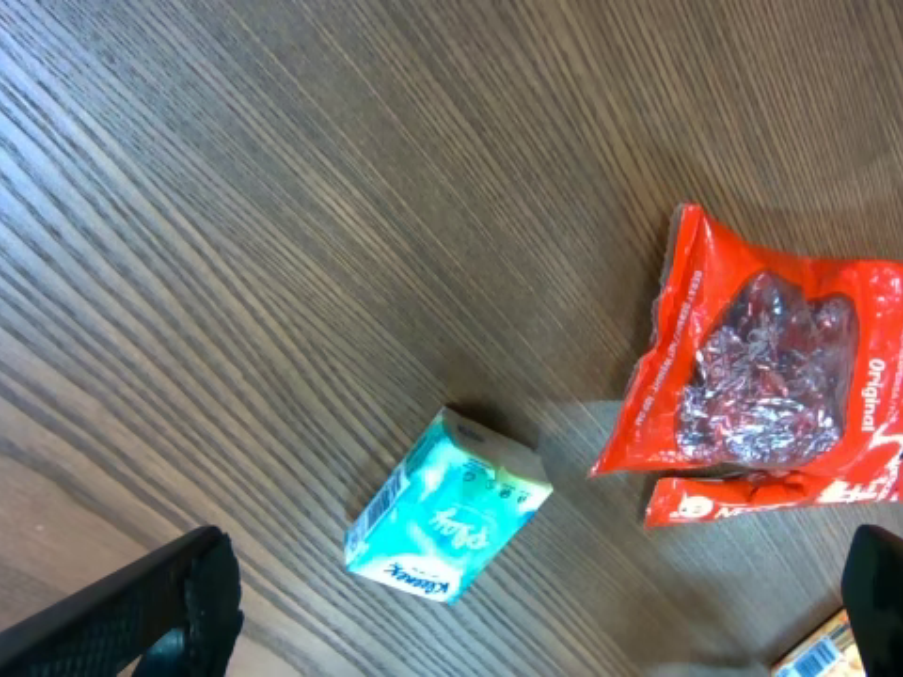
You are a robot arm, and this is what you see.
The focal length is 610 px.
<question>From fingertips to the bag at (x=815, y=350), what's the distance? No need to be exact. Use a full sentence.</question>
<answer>The Euclidean distance from the gripper fingertips to the bag is 17 cm.</answer>
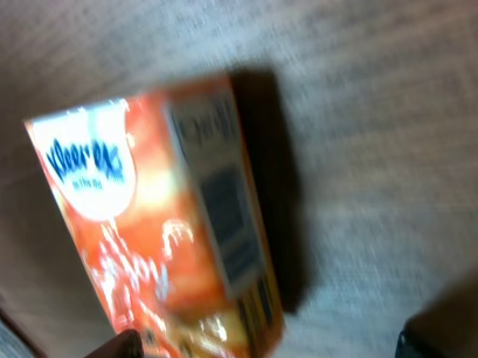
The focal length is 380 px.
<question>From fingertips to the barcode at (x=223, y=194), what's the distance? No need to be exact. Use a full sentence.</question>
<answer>The Euclidean distance from the gripper fingertips to the barcode at (x=223, y=194) is 4 cm.</answer>
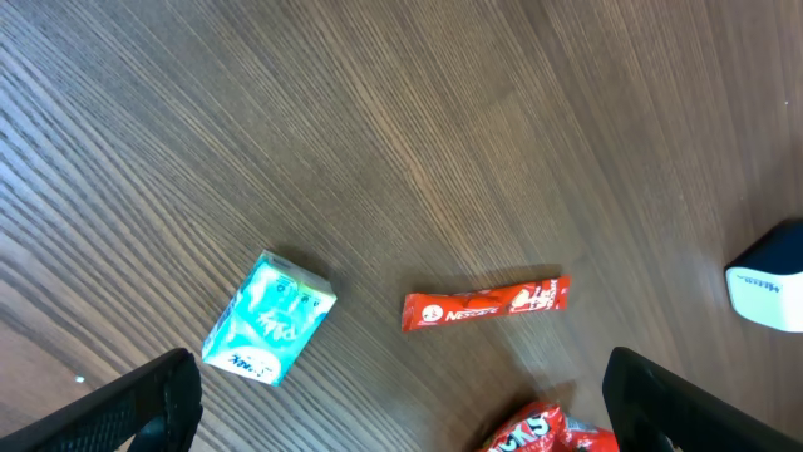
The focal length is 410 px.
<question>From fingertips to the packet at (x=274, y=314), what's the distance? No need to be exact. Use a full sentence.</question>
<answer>The Euclidean distance from the gripper fingertips to the packet at (x=274, y=314) is 17 cm.</answer>
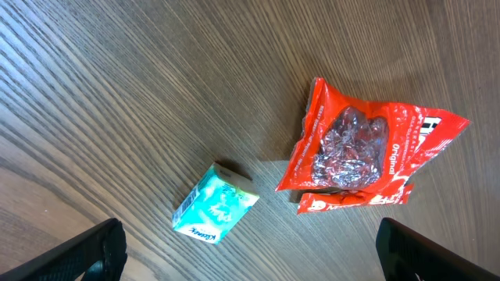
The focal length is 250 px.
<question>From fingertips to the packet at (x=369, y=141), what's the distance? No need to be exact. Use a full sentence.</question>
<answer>The Euclidean distance from the gripper fingertips to the packet at (x=369, y=141) is 17 cm.</answer>
